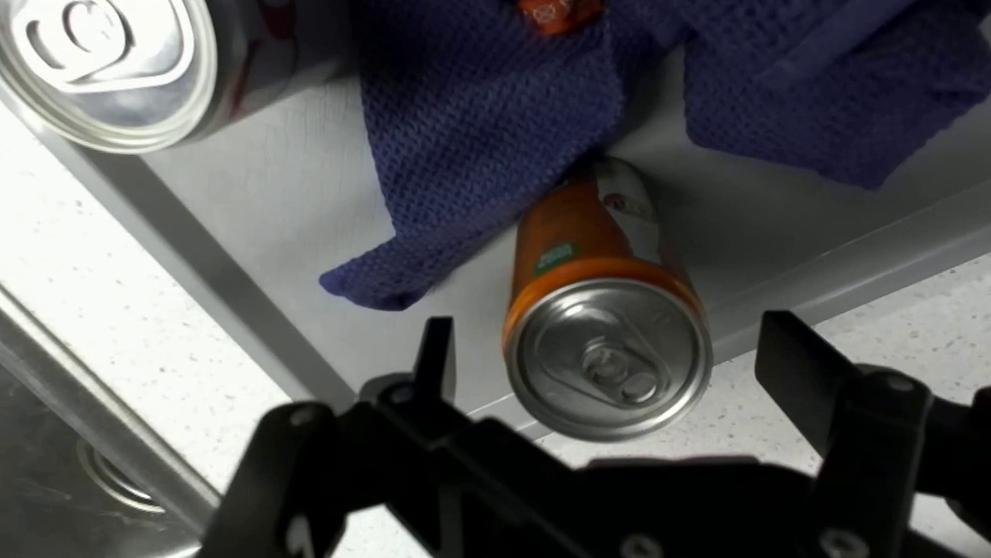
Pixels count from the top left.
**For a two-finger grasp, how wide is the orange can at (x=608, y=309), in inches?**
2.1 inches

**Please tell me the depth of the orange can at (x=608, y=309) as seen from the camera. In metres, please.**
0.145 metres

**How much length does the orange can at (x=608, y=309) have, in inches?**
3.2 inches

